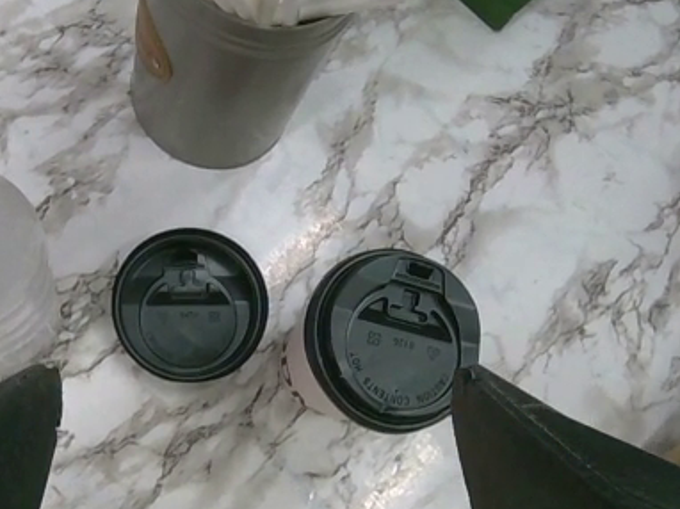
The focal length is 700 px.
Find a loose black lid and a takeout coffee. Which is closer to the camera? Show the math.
Loose black lid: at (189, 312), depth ≈ 42.1 cm
Takeout coffee: at (390, 340), depth ≈ 32.8 cm
Comparison: 32.8 < 42.1
Closer: takeout coffee
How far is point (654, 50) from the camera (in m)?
0.583
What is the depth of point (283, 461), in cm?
42.2
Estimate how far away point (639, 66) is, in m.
0.574
